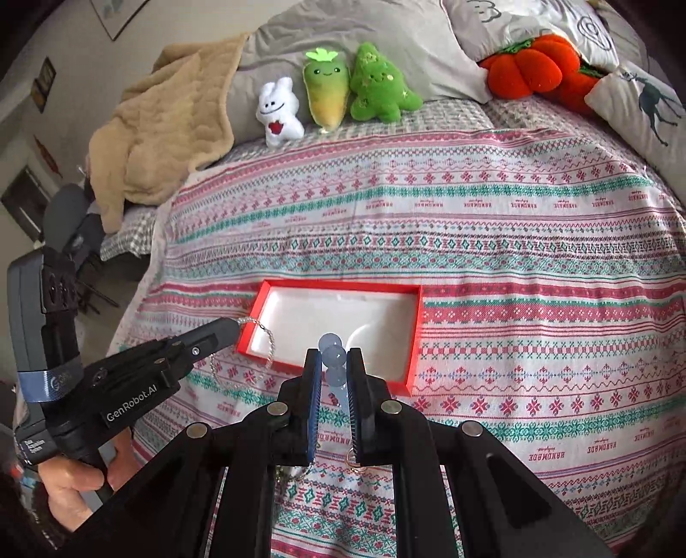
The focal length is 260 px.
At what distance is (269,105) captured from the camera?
0.532 metres

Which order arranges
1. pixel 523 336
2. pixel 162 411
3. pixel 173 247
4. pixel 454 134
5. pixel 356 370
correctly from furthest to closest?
pixel 173 247
pixel 454 134
pixel 162 411
pixel 523 336
pixel 356 370

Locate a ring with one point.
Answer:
[353, 462]

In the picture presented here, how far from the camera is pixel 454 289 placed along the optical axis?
0.271m

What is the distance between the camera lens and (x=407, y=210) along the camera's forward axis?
1.131 feet

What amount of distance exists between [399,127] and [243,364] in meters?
0.522

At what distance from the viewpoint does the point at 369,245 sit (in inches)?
12.84

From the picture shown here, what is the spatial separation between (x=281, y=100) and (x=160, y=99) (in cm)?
62.5

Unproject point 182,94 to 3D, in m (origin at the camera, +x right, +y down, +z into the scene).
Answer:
(-0.560, -0.713, 0.641)

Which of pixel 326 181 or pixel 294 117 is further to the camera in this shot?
pixel 294 117

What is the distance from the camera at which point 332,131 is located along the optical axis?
0.547 meters

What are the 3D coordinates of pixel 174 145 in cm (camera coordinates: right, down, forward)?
(-57.4, -51.3, 70.4)

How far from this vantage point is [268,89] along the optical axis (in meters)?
0.524

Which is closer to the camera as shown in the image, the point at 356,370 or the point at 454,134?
the point at 356,370

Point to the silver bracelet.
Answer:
(268, 344)

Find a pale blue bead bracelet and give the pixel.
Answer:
(333, 356)

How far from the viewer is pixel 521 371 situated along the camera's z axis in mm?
196

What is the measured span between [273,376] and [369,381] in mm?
233

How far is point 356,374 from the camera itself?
9.8cm

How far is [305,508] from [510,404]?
8.63 inches
